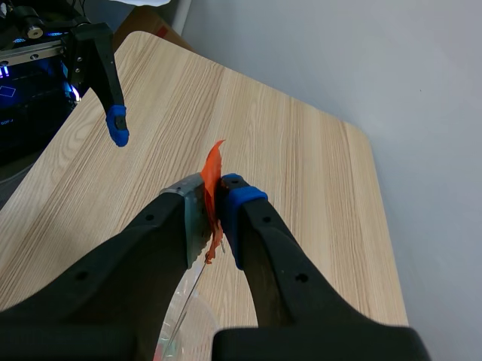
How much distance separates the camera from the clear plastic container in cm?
34 cm
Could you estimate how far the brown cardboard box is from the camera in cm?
89 cm
